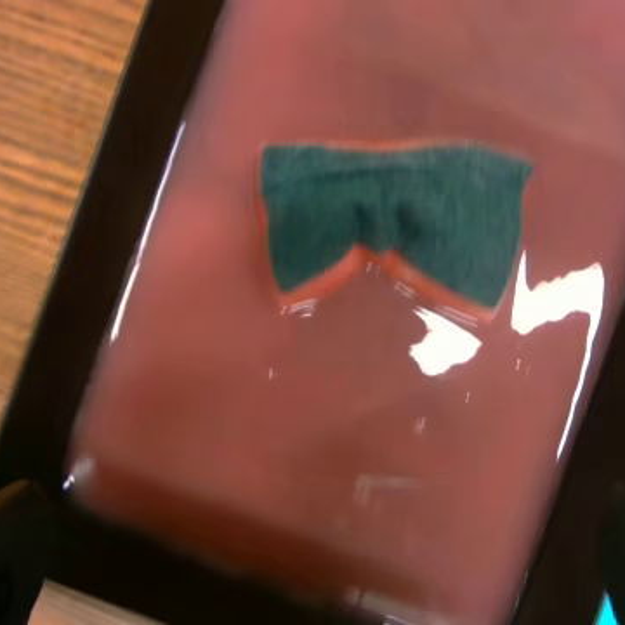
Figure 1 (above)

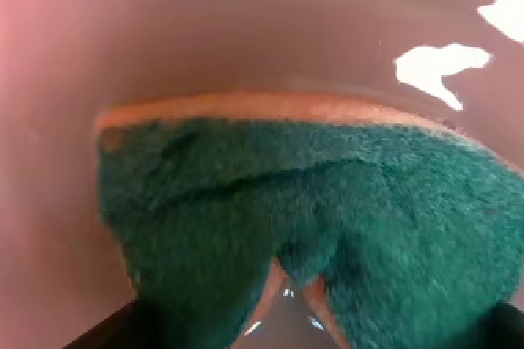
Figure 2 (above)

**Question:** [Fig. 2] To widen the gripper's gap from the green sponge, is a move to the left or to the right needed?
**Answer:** Left

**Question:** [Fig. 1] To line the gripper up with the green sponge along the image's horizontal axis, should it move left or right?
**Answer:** Right

